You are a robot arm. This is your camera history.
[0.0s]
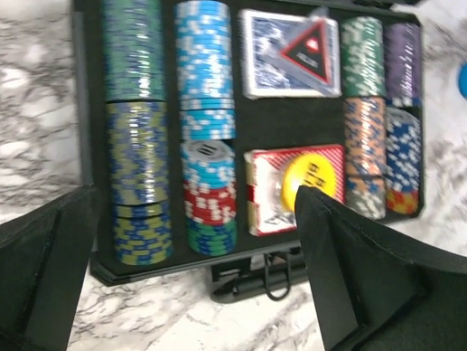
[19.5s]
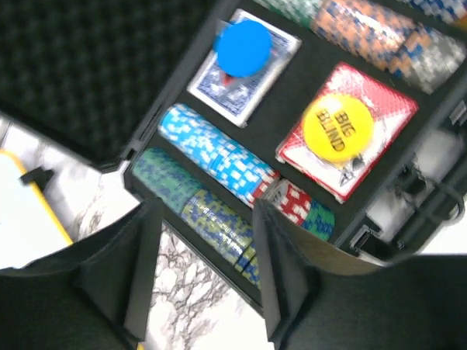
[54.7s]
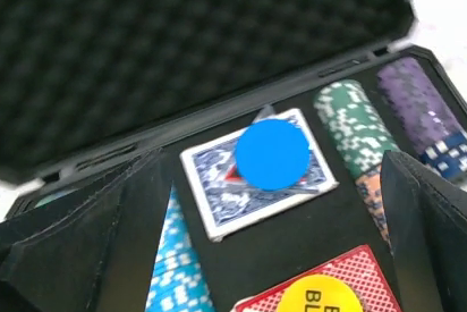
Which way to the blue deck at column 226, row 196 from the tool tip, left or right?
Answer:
From what I can see, left.
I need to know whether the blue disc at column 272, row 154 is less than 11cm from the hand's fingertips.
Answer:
Nope
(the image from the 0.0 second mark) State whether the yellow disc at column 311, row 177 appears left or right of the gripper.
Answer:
Looks like right.
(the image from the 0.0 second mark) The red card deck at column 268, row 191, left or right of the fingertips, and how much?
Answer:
Approximately 5.1cm to the right.
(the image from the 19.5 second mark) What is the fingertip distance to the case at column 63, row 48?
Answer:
My estimate: 25.2cm.
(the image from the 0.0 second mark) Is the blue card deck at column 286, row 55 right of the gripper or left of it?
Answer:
I'm going with right.
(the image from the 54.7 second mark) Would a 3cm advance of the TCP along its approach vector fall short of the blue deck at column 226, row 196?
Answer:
Yep
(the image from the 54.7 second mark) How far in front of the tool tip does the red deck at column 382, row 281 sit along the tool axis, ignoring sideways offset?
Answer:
Around 1.0cm forward.
